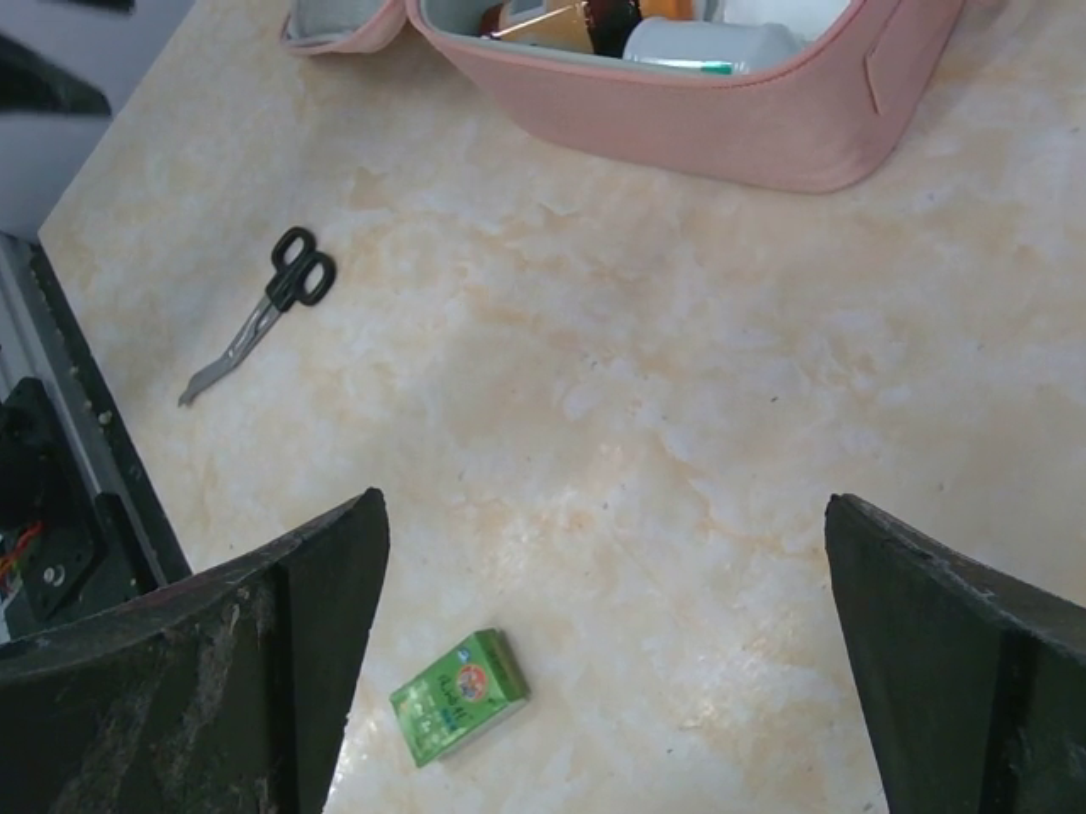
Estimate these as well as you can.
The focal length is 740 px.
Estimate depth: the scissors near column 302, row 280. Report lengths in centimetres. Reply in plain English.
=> In this image, the depth of the scissors near column 302, row 280 is roughly 45.6cm.
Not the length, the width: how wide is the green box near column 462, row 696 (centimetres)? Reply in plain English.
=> The estimated width of the green box near column 462, row 696 is 3.6cm.
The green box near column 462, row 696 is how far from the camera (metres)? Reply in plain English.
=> From the lens, the green box near column 462, row 696 is about 0.318m away.
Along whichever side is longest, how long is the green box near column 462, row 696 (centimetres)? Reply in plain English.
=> Lengthwise, the green box near column 462, row 696 comes in at around 6.1cm.
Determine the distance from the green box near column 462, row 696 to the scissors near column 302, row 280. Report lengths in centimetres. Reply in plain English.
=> The direct distance between the green box near column 462, row 696 and the scissors near column 302, row 280 works out to 28.0cm.
